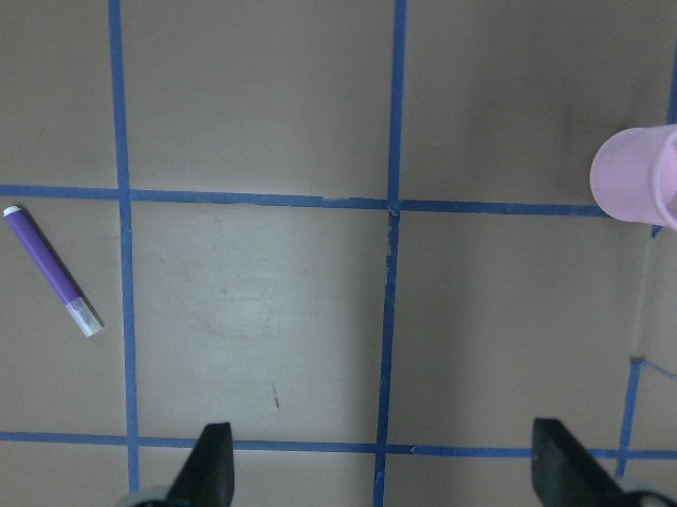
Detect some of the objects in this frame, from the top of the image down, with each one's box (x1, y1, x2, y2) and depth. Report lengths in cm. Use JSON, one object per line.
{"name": "pink cup", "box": [590, 125, 677, 230], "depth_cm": 36.7}
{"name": "purple marker", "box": [3, 206, 102, 337], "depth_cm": 43.1}

